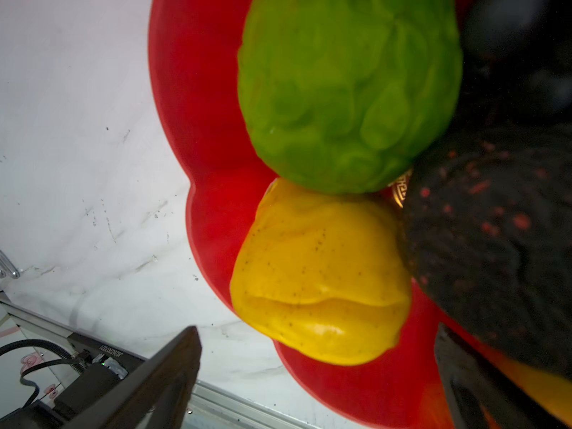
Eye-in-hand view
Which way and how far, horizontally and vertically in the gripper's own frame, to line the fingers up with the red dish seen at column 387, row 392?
0.038 meters right / 0.056 meters down
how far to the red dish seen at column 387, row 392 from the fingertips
about 0.069 meters
